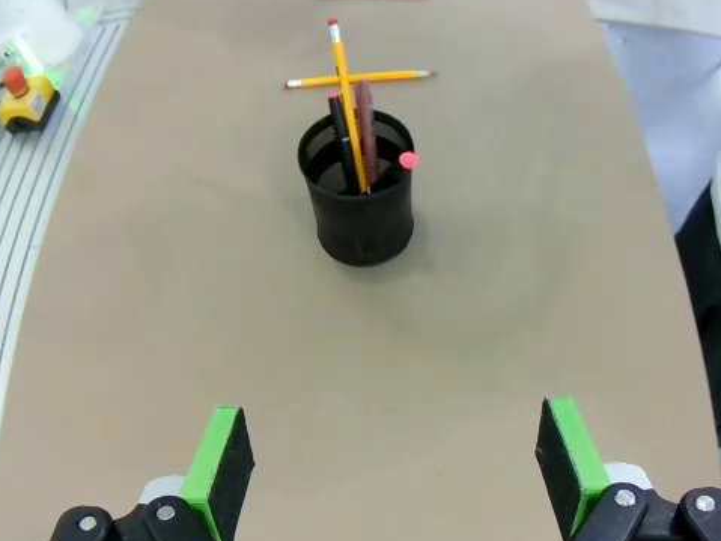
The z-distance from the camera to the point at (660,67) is 183.5 cm.
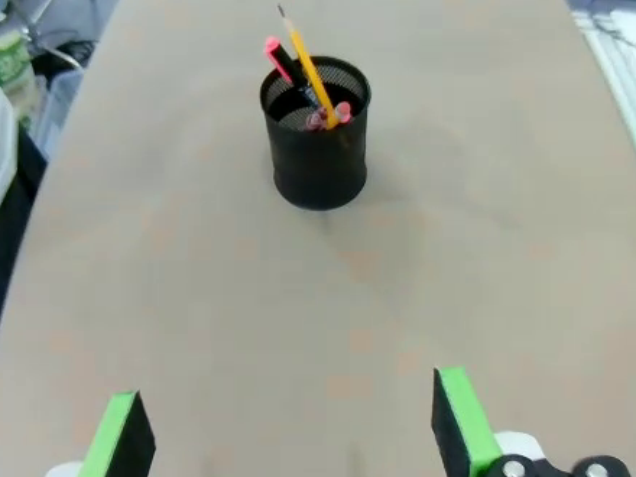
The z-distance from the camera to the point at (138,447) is 13.1 cm.
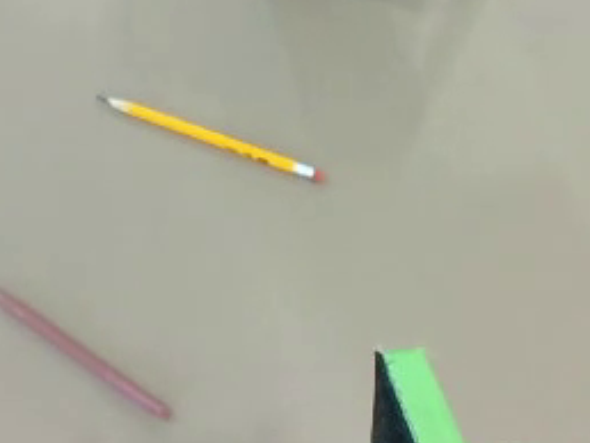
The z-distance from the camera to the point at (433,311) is 51.9 cm.
